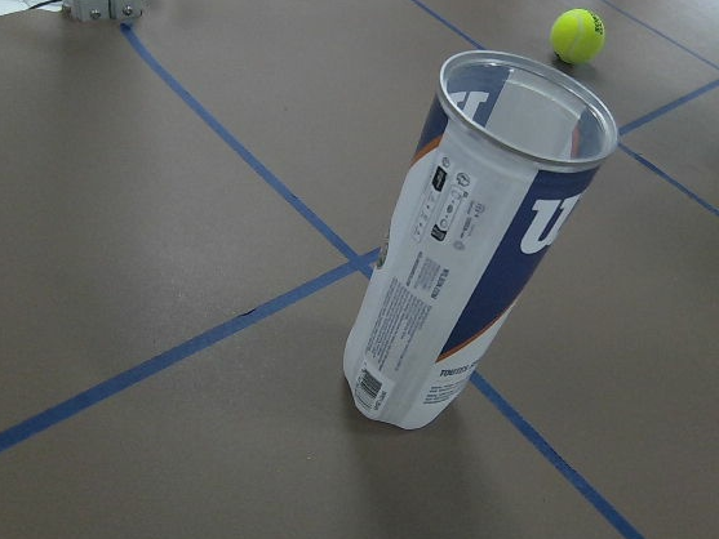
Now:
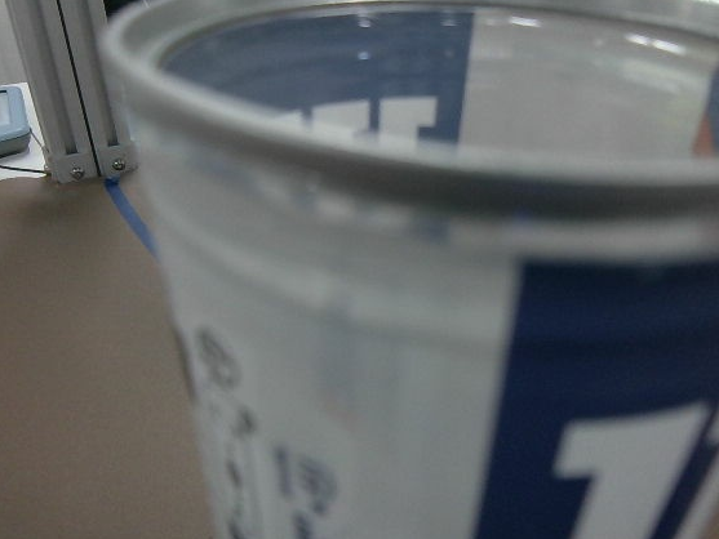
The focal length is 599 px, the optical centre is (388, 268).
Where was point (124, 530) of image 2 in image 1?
[227, 272]
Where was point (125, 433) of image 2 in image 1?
[208, 221]
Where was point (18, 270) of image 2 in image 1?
[78, 97]
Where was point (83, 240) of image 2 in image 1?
[120, 77]
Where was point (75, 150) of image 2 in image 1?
out of view
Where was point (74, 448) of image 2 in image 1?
[178, 226]
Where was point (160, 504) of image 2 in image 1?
[244, 261]
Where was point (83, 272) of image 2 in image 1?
[132, 105]
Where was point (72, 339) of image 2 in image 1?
[146, 156]
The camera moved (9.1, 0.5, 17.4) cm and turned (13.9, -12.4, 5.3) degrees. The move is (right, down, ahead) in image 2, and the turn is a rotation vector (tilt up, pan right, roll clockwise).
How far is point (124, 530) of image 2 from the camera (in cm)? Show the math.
Same point in image 1: (227, 272)
Lens distortion: small
Without the rotation = (227, 272) rotated by (-13.9, 12.4, -5.3) degrees = (366, 427)
Disparity in x = 366 − 124 = 242 px
Pixels from centre = 366 − 388 = -22 px
Depth = (focal length × move right − pixels from centre × move ahead) ÷ disparity = (599 × 9.1 − (-22) × 17.4) ÷ 242 = (5450.9 − (-382.8)) ÷ 242 = 5833.7 ÷ 242 = 24.1 cm
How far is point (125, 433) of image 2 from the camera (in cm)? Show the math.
Same point in image 1: (208, 221)
Lens distortion: small
Without the rotation = (208, 221) rotated by (-13.9, 12.4, -5.3) degrees = (345, 377)
Disparity in x = 345 − 125 = 220 px
Pixels from centre = 345 − 388 = -43 px
Depth = (focal length × move right − pixels from centre × move ahead) ÷ disparity = (599 × 9.1 − (-43) × 17.4) ÷ 220 = (5450.9 − (-748.2)) ÷ 220 = 6199.1 ÷ 220 = 28.2 cm
